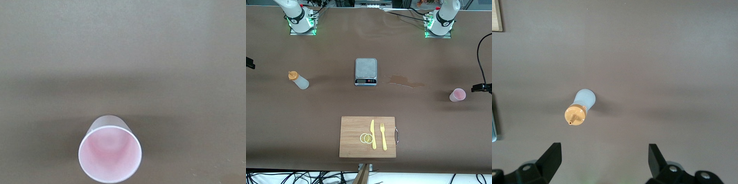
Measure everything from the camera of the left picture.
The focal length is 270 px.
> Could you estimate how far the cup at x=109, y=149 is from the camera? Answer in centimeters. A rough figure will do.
40 centimeters
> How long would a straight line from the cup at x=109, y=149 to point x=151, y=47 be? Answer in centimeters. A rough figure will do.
16 centimeters
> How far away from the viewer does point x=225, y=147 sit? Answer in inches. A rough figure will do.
16 inches
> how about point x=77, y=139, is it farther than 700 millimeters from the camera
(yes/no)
No
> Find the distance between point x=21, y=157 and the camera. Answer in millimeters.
395 millimeters
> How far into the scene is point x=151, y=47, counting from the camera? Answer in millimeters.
379 millimeters
